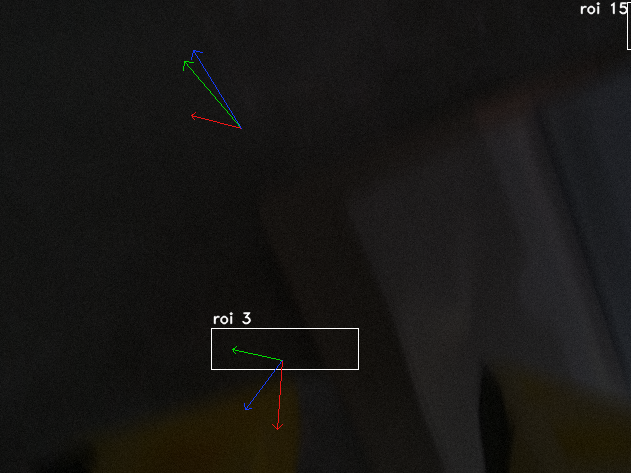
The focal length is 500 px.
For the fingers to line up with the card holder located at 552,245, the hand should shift 4.6 centimetres right.
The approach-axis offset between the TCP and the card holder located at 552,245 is 5.2 centimetres.
